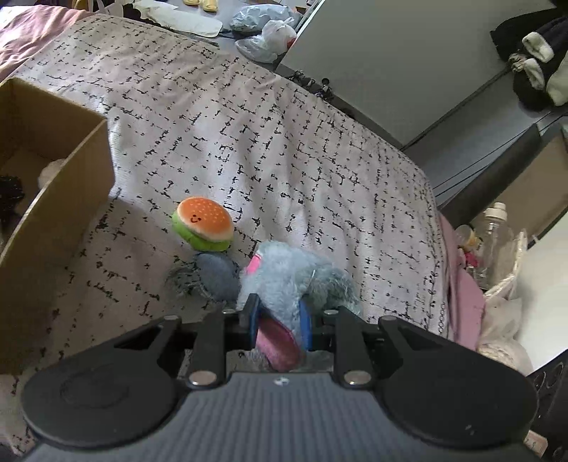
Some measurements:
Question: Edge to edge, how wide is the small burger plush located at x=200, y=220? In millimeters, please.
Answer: 61 millimeters

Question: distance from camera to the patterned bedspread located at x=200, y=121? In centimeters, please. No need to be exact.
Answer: 31 centimeters

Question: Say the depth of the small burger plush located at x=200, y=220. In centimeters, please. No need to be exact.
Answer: 23 centimeters

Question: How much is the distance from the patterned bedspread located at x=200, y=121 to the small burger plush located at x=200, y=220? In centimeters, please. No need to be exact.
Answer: 17 centimeters

